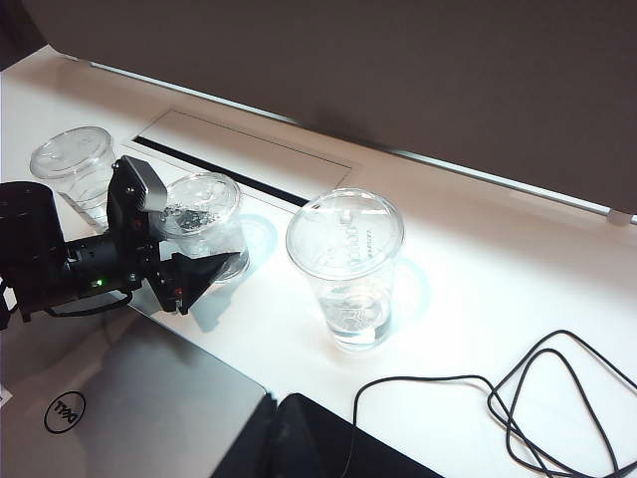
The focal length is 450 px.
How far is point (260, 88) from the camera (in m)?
0.685
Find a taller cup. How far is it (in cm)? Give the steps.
Position in the image: (343, 239)
Opposite edges: (314, 288), (402, 240)
Apparent size = √((402 - 314)² + (288 - 240)²) = 100 px
True size ≈ 7.9 cm
Depth = focal length · true size / apparent size = 450 · 7.9 / 100 = 35.5 cm
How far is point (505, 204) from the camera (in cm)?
55.1
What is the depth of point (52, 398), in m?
0.448
